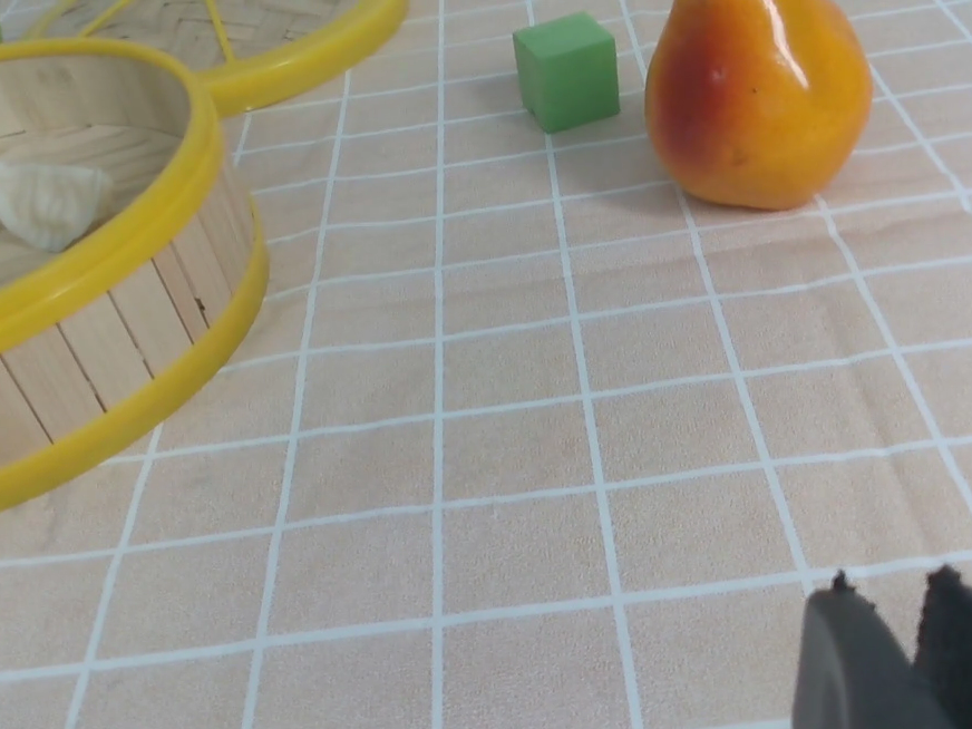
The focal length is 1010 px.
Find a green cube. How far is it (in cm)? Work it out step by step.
Position in the image: (566, 54)
Edges: (519, 86), (616, 58)
Size in pixels = sqrt((616 - 519)^2 + (86 - 58)^2) = 101 px
True size ≈ 4.6 cm
Distance = focal length * true size / size in pixels = 1010 * 4.6 / 101 = 46.0 cm
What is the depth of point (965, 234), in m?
0.361
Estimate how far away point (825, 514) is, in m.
0.282
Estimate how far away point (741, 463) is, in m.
0.300
